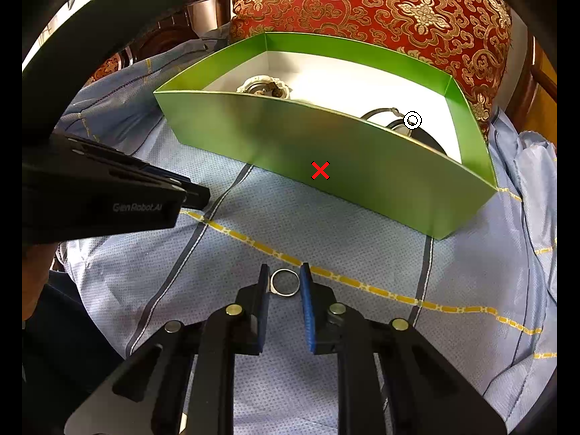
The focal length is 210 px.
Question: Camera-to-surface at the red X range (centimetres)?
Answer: 13.8

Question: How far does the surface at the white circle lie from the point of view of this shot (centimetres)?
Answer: 19.4

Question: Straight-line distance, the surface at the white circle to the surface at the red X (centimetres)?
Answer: 16.4

